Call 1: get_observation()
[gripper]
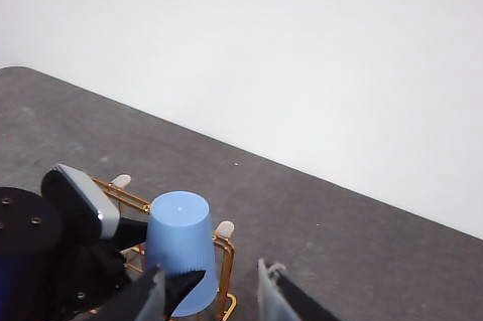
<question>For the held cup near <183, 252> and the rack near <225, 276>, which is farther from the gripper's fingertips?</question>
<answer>rack</answer>
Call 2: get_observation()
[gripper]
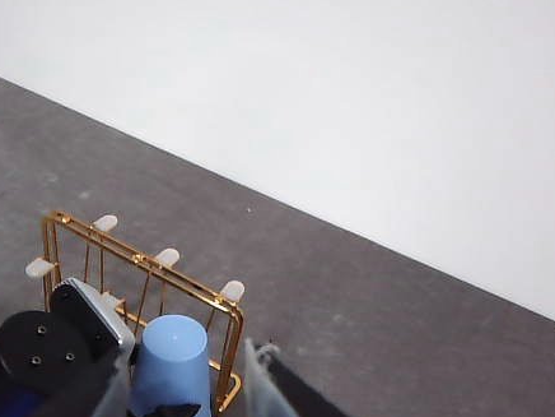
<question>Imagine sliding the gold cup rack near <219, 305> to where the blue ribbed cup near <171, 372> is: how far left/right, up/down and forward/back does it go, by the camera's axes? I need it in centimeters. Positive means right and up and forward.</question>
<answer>[-3.6, -2.9, -14.2]</answer>
